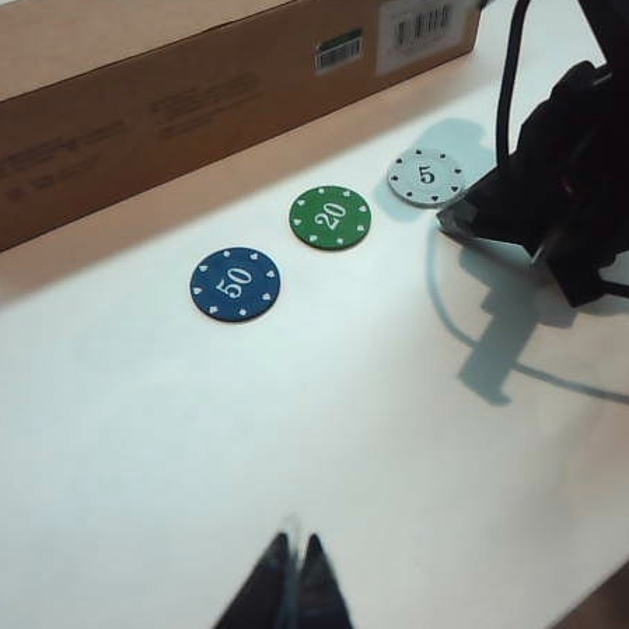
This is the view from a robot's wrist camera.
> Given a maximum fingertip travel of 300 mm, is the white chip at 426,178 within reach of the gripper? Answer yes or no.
Yes
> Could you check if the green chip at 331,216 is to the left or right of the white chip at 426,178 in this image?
Left
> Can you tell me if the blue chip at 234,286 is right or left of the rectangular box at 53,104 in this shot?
Right
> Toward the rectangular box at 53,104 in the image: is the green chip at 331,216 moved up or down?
Up
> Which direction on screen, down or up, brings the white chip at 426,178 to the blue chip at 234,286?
Down
